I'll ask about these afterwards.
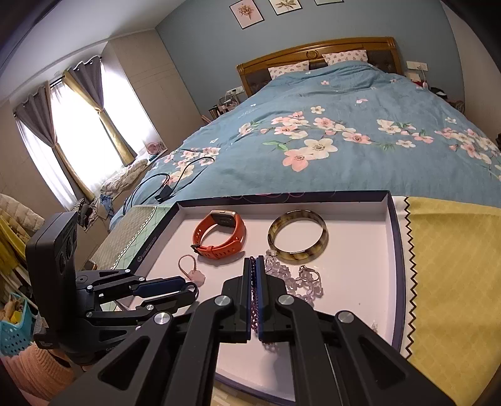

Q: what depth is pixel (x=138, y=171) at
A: The camera is 1.95 meters from pixel (x=138, y=171).
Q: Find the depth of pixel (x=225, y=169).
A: About 0.51 meters.
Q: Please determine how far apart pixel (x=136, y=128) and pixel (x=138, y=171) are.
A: roughly 0.76 meters
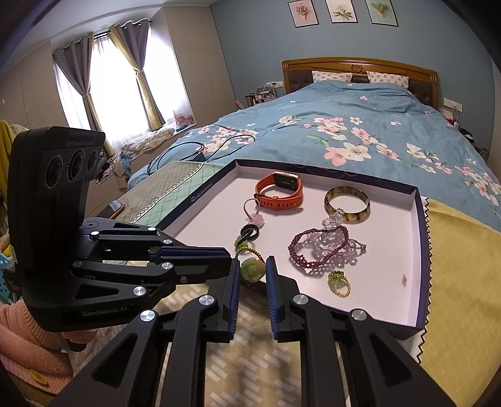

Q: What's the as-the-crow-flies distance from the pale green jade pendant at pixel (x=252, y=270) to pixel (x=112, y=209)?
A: Looks like 0.39 meters.
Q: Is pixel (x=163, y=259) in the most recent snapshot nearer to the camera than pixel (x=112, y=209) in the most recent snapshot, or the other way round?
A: pixel (x=163, y=259) in the most recent snapshot
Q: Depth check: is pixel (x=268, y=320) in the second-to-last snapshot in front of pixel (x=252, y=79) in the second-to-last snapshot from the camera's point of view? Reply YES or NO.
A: YES
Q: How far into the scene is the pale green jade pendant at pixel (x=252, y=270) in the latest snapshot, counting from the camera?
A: The depth is 0.13 meters.
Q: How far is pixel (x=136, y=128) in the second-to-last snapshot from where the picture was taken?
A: The camera is 2.11 meters from pixel (x=136, y=128) in the second-to-last snapshot.
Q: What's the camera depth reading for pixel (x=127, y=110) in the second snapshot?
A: Somewhere near 1.81 meters.
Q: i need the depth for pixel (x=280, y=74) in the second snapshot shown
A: I'd say 1.95 meters.
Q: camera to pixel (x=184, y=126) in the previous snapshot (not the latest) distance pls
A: That's 2.42 meters.
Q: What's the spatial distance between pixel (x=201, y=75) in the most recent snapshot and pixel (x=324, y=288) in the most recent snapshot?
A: Just about 2.83 meters.
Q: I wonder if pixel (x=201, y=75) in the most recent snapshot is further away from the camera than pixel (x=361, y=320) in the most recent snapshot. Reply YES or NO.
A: YES
